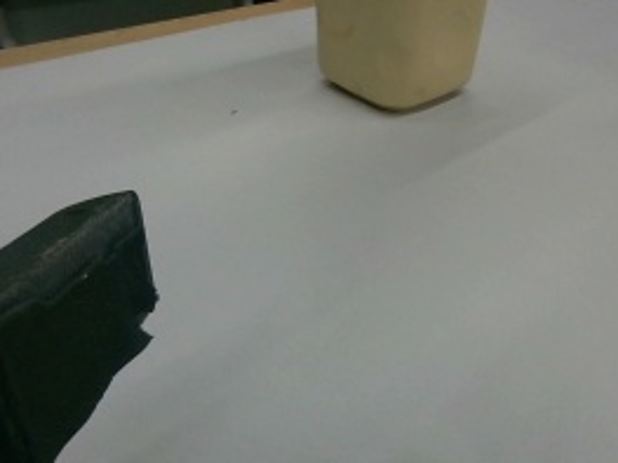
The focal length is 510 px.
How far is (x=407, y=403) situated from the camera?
0.483 ft

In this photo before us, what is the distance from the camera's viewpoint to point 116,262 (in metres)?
0.082

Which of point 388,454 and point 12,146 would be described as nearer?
point 388,454

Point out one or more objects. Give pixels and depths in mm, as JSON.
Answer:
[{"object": "cup", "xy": [402, 19], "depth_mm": 261}]

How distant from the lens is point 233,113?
0.988ft

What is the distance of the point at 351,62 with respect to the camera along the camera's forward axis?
29.8 centimetres

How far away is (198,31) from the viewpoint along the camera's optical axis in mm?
421

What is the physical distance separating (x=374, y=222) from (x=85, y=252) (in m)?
0.154

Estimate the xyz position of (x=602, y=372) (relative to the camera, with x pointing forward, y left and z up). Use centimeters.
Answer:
(15.4, -9.4, -4.5)

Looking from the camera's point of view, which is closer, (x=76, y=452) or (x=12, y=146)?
(x=76, y=452)

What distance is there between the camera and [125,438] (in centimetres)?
14.1

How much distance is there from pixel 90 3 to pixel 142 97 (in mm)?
1432

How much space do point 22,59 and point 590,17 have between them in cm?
49.7

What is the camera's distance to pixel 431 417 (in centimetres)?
14.4

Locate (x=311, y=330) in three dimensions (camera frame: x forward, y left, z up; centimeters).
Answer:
(17.0, -0.1, -3.3)

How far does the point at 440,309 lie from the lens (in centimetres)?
17.7

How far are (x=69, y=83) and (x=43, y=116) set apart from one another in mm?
47

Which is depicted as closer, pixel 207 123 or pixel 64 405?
pixel 64 405
